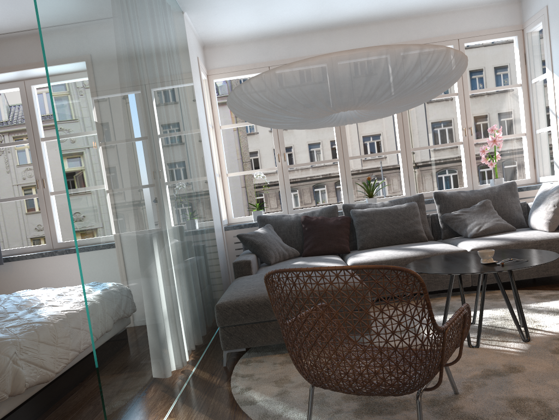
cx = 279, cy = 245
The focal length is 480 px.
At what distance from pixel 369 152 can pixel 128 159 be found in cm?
5743

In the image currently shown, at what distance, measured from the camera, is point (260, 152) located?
62.2 meters

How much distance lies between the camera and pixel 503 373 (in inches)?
92.0

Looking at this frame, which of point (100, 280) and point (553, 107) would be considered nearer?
point (100, 280)

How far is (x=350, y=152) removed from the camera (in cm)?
5843

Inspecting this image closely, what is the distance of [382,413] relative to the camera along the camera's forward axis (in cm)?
209

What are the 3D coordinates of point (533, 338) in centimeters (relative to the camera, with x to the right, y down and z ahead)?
(145, 53, 276)

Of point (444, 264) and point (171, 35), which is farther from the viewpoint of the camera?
point (171, 35)

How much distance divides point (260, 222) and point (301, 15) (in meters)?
2.09

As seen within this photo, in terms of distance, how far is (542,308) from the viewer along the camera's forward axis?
10.9 feet

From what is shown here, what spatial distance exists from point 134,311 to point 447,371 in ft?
4.59

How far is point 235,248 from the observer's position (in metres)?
5.16

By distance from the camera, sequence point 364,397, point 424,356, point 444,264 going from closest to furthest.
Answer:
point 424,356 < point 364,397 < point 444,264

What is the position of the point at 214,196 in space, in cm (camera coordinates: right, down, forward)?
(-64, -50, 478)

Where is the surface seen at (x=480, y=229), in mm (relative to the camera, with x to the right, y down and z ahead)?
(1799, -147, 4318)

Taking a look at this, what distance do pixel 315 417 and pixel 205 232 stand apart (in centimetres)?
224

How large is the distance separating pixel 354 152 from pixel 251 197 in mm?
14024

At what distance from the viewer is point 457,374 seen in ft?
7.81

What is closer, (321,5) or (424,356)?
(424,356)

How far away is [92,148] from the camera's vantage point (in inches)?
74.6

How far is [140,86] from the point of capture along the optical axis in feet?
8.75

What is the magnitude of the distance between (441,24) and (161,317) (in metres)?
4.53

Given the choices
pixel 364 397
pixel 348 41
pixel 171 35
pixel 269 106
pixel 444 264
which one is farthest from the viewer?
pixel 348 41
